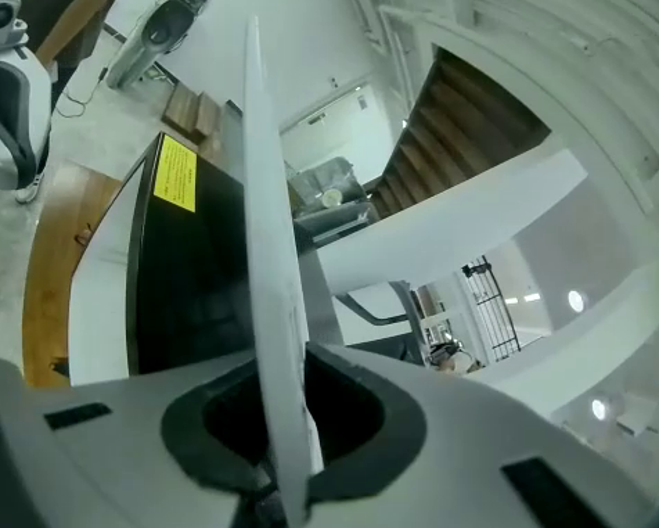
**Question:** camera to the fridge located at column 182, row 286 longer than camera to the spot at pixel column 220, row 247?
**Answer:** no

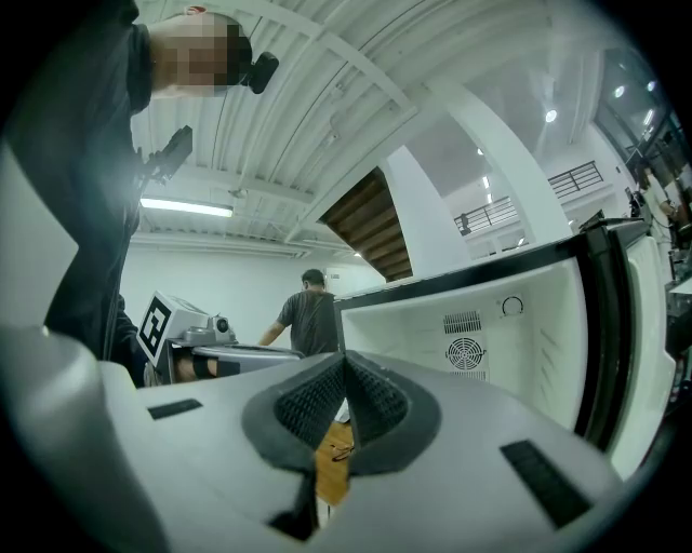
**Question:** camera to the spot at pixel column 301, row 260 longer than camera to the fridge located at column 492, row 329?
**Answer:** yes

